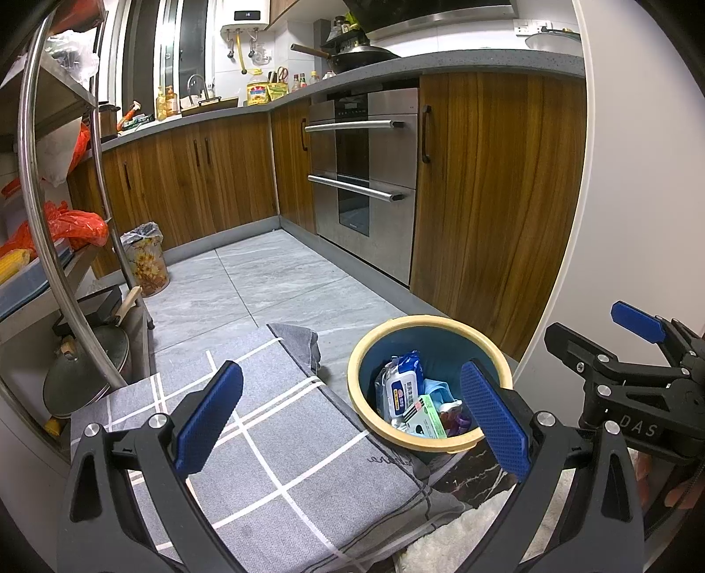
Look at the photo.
Q: How far does the camera sit from the point at (490,359)?
A: Approx. 40.8 cm
Q: How far does the camera sit from the steel oven near (365,176)?
A: Approx. 82.8 cm
Q: How far does the camera sit from the point at (209,173)?
A: Approx. 122.8 cm
Q: How far does the camera sit from the point at (565,408)?
A: Approx. 37.4 cm
Q: How far does the camera sit from the grey checked cloth near (282,445)?
A: Approx. 31.6 cm
Q: How far does the camera sit from the point at (361,60)?
A: Approx. 84.3 cm
Q: What depth would a depth sensor at the camera report for the point at (453,79)?
A: Approx. 44.2 cm
